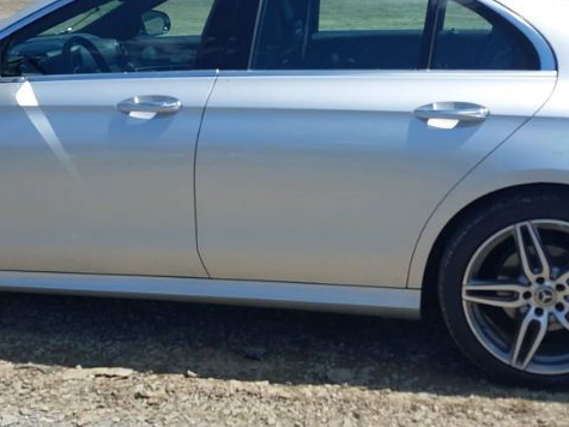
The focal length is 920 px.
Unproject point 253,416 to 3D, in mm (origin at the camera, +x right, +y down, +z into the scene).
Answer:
(-115, 731, 3434)

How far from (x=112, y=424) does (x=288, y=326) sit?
40.0 inches

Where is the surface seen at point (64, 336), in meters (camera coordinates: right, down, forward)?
(-0.96, 0.53, 4.05)

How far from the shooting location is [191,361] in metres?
3.82

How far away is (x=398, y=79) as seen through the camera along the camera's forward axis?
3.47 meters

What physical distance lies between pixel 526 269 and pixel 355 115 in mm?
831

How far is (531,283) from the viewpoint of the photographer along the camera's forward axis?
343cm

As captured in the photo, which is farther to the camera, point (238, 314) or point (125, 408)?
point (238, 314)

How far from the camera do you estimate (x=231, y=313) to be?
4.27 m

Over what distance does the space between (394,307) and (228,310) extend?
100 cm

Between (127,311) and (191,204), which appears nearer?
(191,204)

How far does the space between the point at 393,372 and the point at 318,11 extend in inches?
58.3

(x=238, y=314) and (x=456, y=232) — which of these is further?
(x=238, y=314)

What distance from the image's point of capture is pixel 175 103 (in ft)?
11.6

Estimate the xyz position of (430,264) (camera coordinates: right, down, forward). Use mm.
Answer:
(555, 189, 3567)

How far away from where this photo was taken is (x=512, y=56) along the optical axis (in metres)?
3.44

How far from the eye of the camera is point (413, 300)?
356cm

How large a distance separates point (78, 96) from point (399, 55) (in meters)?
1.29

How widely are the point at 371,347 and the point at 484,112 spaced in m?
1.16

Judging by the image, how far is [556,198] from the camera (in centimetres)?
332

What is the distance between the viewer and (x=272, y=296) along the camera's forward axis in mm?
3649
